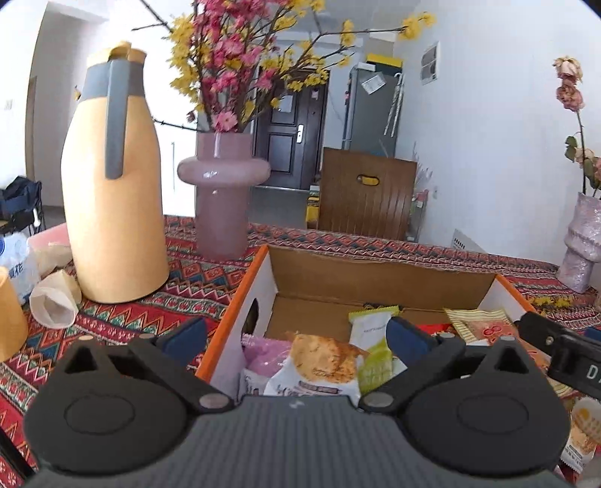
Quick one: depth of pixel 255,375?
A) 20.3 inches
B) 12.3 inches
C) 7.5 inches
C
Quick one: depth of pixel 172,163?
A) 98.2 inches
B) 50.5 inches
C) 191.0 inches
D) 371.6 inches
A
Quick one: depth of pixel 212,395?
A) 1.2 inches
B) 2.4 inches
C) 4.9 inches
B
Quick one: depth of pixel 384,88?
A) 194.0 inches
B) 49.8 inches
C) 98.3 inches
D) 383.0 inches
C
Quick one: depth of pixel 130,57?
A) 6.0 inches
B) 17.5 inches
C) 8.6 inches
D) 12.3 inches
C
